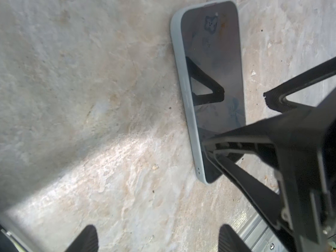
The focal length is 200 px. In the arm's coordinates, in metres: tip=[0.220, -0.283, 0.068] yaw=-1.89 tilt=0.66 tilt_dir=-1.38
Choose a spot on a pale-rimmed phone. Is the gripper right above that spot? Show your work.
Pale-rimmed phone: at (212, 84)
Going straight down, the gripper lands at: (108, 185)
Gap right in the picture ≈ 0.096 m
Gap up in the picture ≈ 0.066 m
Picture right, in the arm's axes = (cos(yaw), sin(yaw)) = (cos(-1.89), sin(-1.89)) = (-0.314, -0.949)
Picture up, in the arm's axes = (-sin(yaw), cos(yaw)) = (0.949, -0.314)
Move = gap right × picture right + gap up × picture up = 0.096 × (-0.314, -0.949) + 0.066 × (0.949, -0.314) = (0.032, -0.112) m
Goal = tip + move = (0.220, -0.283) + (0.032, -0.112) = (0.252, -0.395) m
Distance to move = √(0.032² + (-0.112)²) = 0.116 m
Lined up (within 0.02 m)? 0.116 ≥ 0.02, so no
